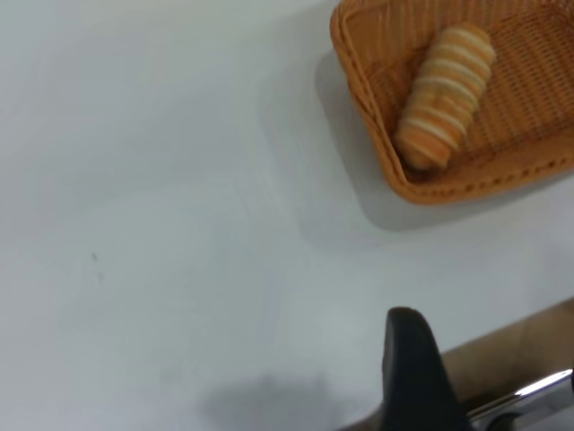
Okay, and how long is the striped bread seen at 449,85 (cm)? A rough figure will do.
14 cm
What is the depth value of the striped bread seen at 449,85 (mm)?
494 mm
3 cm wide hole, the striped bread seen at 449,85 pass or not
no
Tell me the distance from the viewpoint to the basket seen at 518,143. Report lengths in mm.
526 mm
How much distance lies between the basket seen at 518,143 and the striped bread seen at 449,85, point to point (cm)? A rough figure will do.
9 cm
